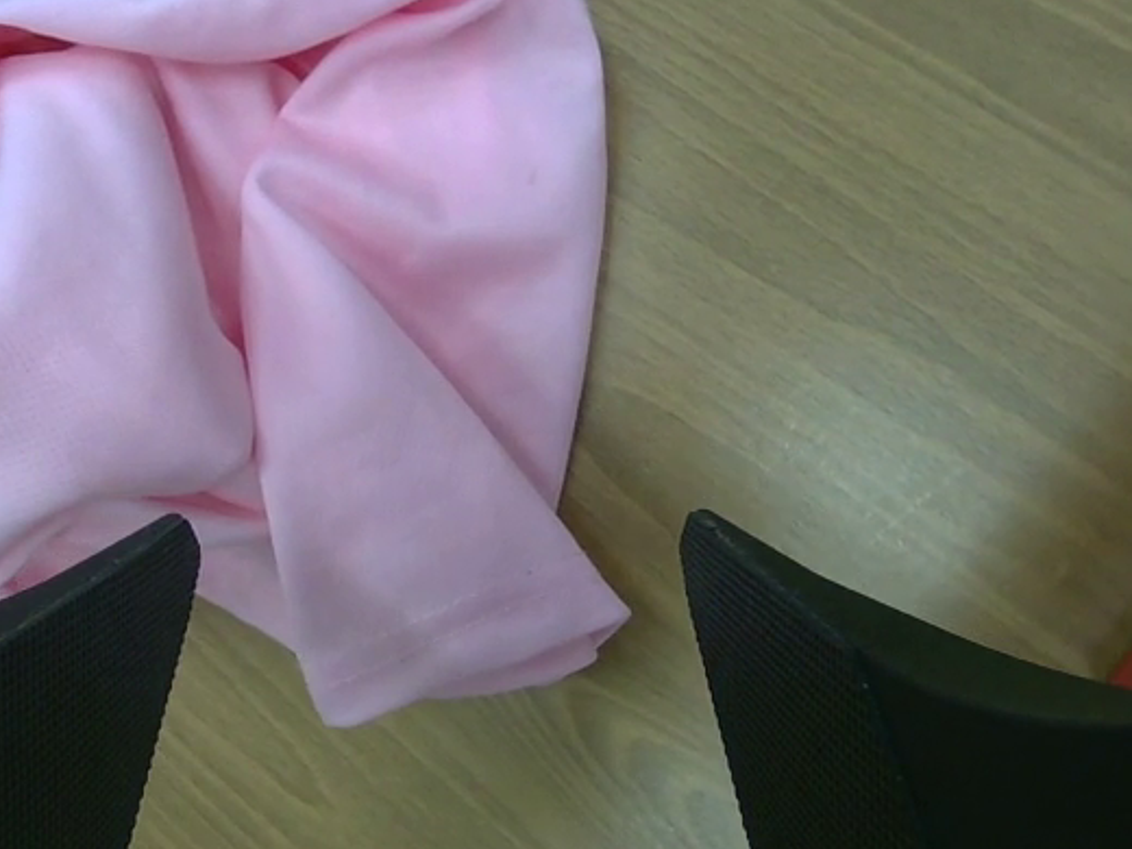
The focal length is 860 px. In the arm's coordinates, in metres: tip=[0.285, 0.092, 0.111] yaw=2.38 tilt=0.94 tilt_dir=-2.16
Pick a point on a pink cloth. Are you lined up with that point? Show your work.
Pink cloth: pixel (179, 203)
Going straight down, the gripper lands at: (492, 515)
Gap right in the image ≈ -0.070 m
Gap up in the image ≈ 0.075 m
Image right, in the arm's axes = (cos(yaw), sin(yaw)) = (cos(2.38), sin(2.38)) = (-0.724, 0.690)
Image up, in the arm's axes = (-sin(yaw), cos(yaw)) = (-0.690, -0.724)
Move = gap right * image right + gap up * image up = -0.070 * (-0.724, 0.690) + 0.075 * (-0.690, -0.724) = (-0.001, -0.103) m
Goal = tip + move = (0.285, 0.092) + (-0.001, -0.103) = (0.284, -0.011) m
Distance to move = sqrt((-0.001)^2 + (-0.103)^2) = 0.103 m
Lined up (within 0.02 m)? 0.103 >= 0.02, so no
